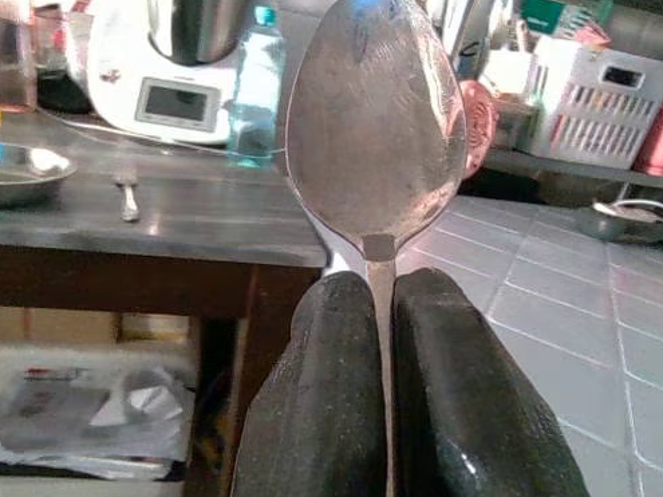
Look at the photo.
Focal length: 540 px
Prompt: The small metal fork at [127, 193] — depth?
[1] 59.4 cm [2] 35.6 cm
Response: 1

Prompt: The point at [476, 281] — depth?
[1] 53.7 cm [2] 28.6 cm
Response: 1

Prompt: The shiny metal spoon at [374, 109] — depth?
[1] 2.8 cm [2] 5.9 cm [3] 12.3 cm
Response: 3

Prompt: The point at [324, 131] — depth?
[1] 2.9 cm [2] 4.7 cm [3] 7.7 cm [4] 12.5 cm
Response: 4

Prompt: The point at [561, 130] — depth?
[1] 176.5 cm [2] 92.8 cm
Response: 2

